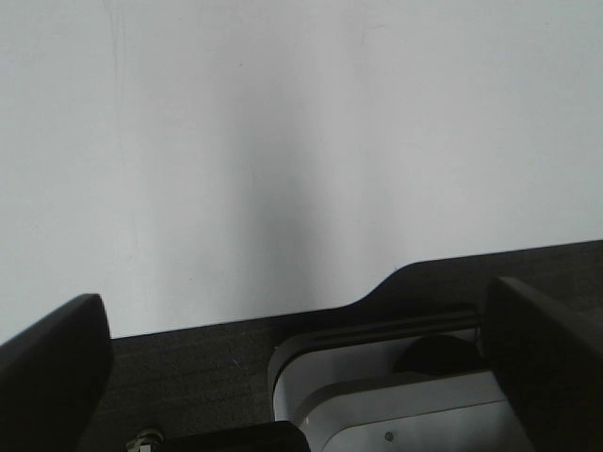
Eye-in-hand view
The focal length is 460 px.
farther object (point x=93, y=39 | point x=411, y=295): Point x=411, y=295
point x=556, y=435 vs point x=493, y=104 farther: Point x=493, y=104
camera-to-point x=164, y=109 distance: 12.4 inches
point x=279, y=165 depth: 12.8 inches
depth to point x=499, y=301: 4.4 inches
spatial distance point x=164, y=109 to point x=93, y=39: 2.5 inches
